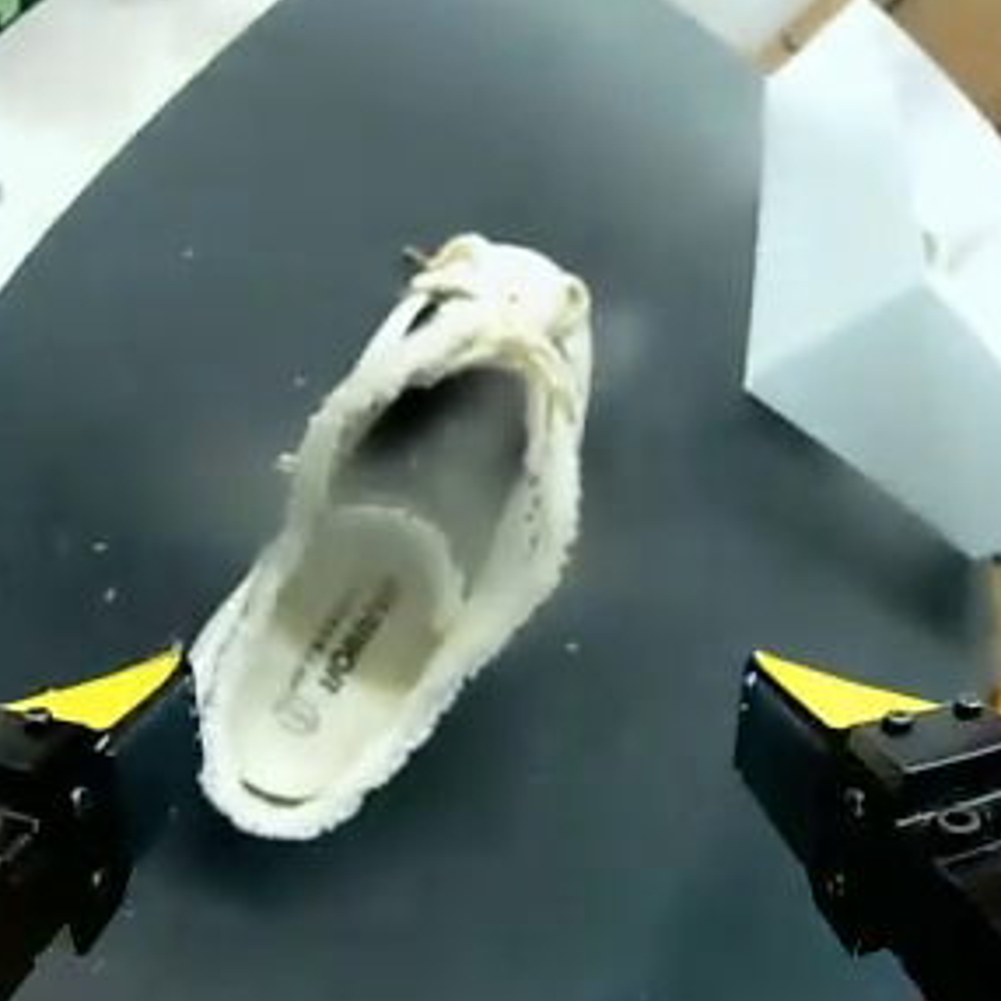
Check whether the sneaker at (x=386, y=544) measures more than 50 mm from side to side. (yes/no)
Yes.
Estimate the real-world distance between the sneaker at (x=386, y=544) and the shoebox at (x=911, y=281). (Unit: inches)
11.3 in or so.
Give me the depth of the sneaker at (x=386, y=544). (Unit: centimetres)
26.5 cm from the camera.
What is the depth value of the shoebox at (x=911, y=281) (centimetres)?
Depth: 32.8 cm.
